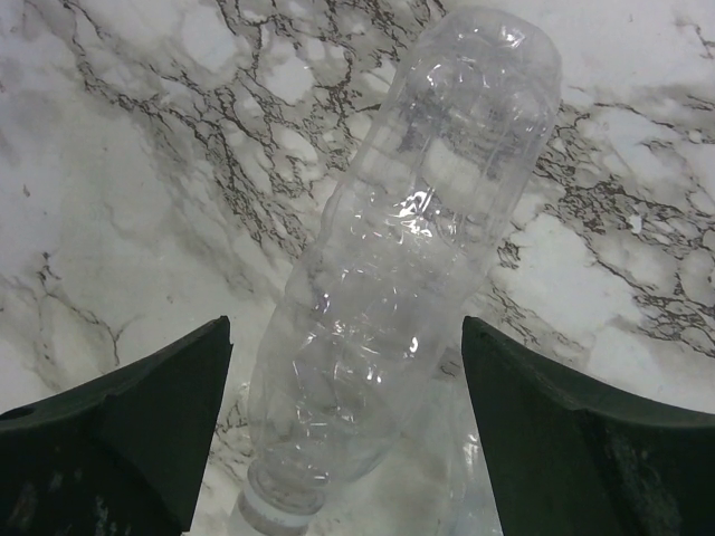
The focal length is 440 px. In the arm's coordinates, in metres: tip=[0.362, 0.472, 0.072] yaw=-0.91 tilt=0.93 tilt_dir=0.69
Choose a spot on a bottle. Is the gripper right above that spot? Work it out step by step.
Bottle: at (416, 217)
Where the gripper would land: (354, 320)
Offset right in the image ≈ 0.028 m
Offset up in the image ≈ 0.046 m
Image right, in the arm's axes = (cos(yaw), sin(yaw)) = (cos(-0.91), sin(-0.91)) = (0.614, -0.790)
Image up, in the arm's axes = (-sin(yaw), cos(yaw)) = (0.790, 0.614)
Move = offset right * image right + offset up * image up = 0.028 * (0.614, -0.790) + 0.046 * (0.790, 0.614) = (0.054, 0.006) m
New position = tip + move = (0.362, 0.472) + (0.054, 0.006) = (0.416, 0.478) m
Length of the move = sqrt(0.054^2 + 0.006^2) = 0.054 m
Lined up (within 0.02 m)? 0.054 >= 0.02, so no
